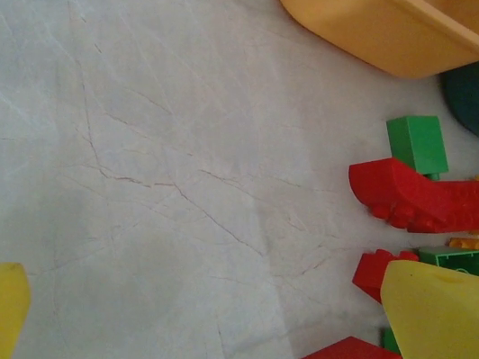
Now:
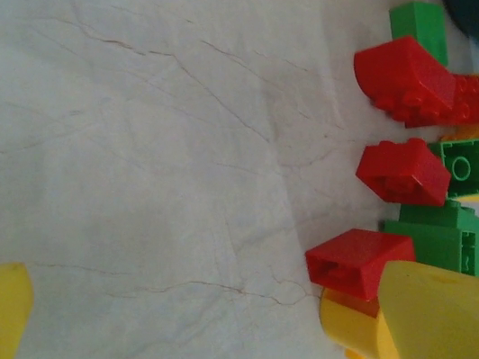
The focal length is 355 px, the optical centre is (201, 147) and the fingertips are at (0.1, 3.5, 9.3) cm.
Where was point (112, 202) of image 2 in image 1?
[116, 314]
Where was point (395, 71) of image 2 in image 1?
[383, 188]
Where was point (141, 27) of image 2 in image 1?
[149, 164]
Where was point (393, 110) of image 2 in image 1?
[389, 219]
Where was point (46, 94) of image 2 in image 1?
[69, 226]
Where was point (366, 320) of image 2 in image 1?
out of view
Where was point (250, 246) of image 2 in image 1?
[242, 353]
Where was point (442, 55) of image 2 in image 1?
[441, 162]
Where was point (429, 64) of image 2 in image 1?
[415, 181]
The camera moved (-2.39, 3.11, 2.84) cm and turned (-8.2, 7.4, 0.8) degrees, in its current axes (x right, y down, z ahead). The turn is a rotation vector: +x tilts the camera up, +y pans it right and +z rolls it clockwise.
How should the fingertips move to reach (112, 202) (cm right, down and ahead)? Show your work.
In image 1: (116, 314)
Lens distortion: small
Without the rotation = (116, 314) rotated by (8.2, -7.4, -0.8) degrees = (74, 262)
Parallax in y = 262 - 202 = 60 px
Pixels from centre = 262 - 147 = 115 px
Depth = (focal length · move down - pixels from centre · move ahead) / parallax = (355 · 3.11 - 115 · 2.84) / 60 = (1104.05 - 326.6) / 60 = 777.45 / 60 = 13.0 cm
Right of the camera = (x - centre x) · depth / focal length = (112 - 201) · 13.0 / 355 = -3.3 cm
Down from the camera = (y - centre y) · depth / focal length = (202 - 147) · 13.0 / 355 = 2.0 cm
Offset = (right, down, depth) - fingertips = (-3.3, 2.0, 13.0) - (0.1, 3.5, 9.3) = (-3.4, -1.5, 3.7) cm
Would closing now pinch that exact spot? no
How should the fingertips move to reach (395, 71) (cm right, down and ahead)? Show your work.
In image 1: (383, 188)
Lens distortion: small
Without the rotation = (383, 188) rotated by (8.2, -7.4, -0.8) degrees = (328, 134)
Parallax in x = 328 - 395 = -67 px
Pixels from centre = 328 - 201 = 127 px
Depth = (focal length · move right - pixels from centre · move ahead) / parallax = (355 · (-2.39) - 127 · 2.84) / (-67) = (-848.45 - 360.68) / (-67) = -1209.13 / (-67) = 18.0 cm
Right of the camera = (x - centre x) · depth / focal length = (395 - 201) · 18.0 / 355 = 9.8 cm
Down from the camera = (y - centre y) · depth / focal length = (71 - 147) · 18.0 / 355 = -3.9 cm
Offset = (right, down, depth) - fingertips = (9.8, -3.9, 18.0) - (0.1, 3.5, 9.3) = (9.7, -7.4, 8.7) cm
Would closing now pinch that exact spot? no
